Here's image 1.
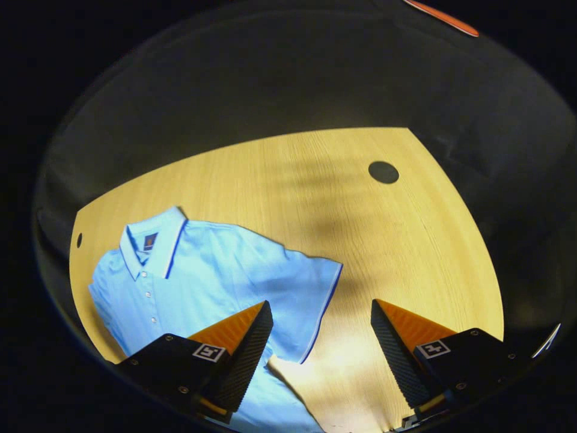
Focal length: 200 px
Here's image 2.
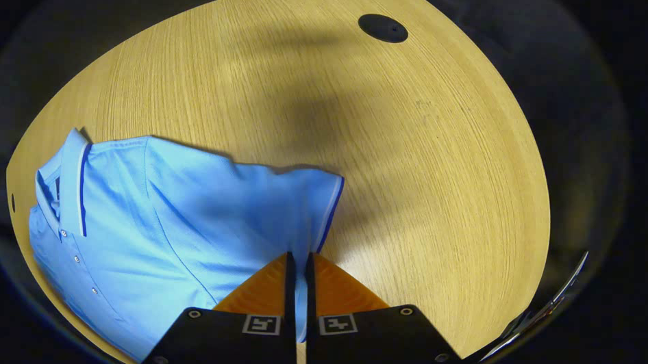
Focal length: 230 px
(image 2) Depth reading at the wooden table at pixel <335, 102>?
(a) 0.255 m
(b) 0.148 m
b
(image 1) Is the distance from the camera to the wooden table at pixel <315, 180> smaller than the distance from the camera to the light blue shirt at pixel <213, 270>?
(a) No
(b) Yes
a
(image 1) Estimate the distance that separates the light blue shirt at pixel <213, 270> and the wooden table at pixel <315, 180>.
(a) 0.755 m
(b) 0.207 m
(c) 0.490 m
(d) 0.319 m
b
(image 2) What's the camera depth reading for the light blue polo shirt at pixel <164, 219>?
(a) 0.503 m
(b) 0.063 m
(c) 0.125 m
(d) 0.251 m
c
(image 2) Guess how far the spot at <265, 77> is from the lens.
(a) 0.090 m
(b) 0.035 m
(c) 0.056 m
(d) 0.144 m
d
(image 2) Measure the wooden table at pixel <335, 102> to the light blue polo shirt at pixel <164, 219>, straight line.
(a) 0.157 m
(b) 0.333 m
a
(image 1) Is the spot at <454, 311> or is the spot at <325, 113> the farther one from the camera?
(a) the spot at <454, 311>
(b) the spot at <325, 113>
b
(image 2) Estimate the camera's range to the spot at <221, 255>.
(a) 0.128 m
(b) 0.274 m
a
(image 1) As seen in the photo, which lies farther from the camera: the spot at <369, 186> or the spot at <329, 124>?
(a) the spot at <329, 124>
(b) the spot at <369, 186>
a
